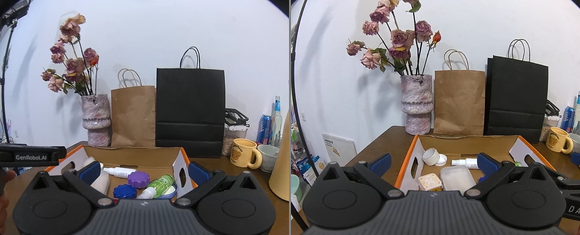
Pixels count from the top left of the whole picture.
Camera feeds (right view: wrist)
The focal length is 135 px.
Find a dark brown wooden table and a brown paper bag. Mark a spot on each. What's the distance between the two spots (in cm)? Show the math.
Dark brown wooden table: pixel (392, 137), depth: about 53.5 cm
Brown paper bag: pixel (458, 103), depth: about 52.6 cm
Difference across the image: about 30.3 cm
Depth difference = 53.5 - 52.6 = 0.9 cm
Total distance = sqrt(difference across the image^2 + depth difference^2) = sqrt(30.3^2 + 0.9^2) = 30.3 cm
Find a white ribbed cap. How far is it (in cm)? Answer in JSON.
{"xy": [442, 160], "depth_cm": 35.8}
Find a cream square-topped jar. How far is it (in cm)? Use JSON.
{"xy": [429, 183], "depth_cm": 25.6}
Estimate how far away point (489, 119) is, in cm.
47.3
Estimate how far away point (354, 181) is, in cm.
8.0
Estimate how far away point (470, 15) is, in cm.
45.5
